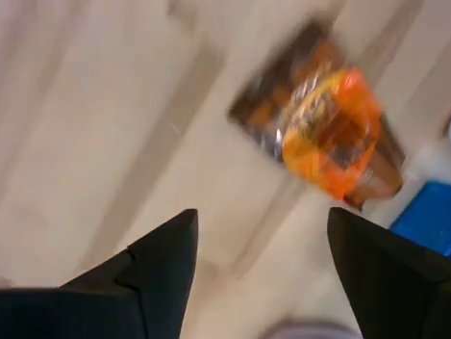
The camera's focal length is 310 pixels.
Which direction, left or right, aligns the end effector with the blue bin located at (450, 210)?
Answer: right
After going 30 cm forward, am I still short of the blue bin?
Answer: no
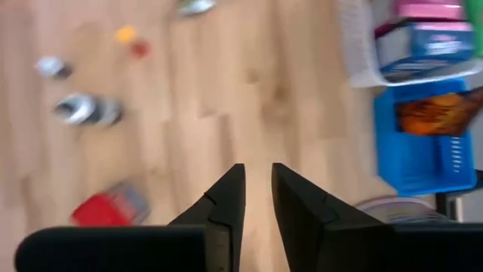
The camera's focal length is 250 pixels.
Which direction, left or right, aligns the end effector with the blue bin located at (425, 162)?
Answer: right
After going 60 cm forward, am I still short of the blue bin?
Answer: no
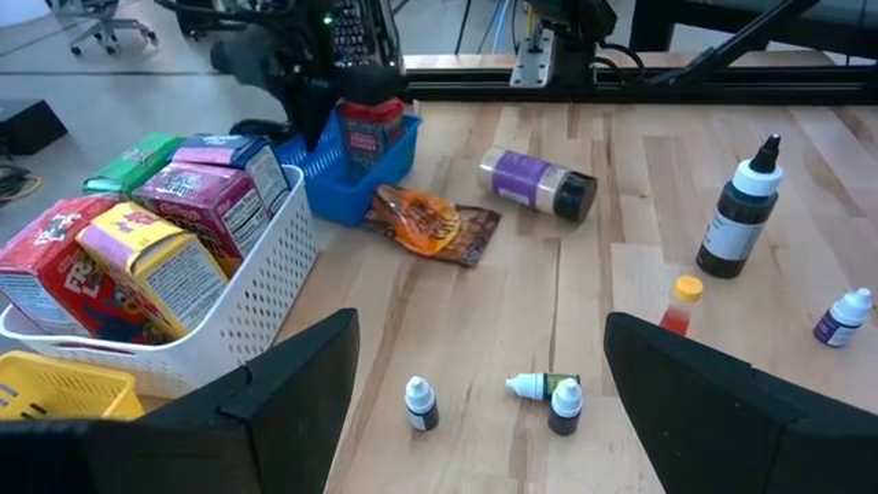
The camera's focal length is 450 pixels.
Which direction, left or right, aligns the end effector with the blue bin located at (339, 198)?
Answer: left
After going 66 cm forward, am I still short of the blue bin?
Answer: no
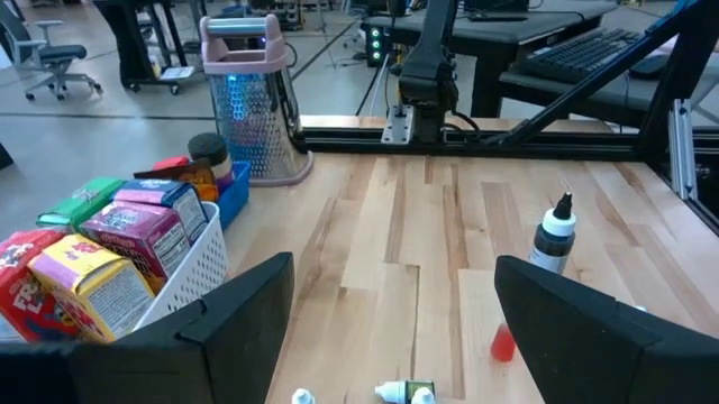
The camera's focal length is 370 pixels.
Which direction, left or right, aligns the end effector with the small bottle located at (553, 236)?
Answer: right
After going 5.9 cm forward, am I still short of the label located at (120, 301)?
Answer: yes
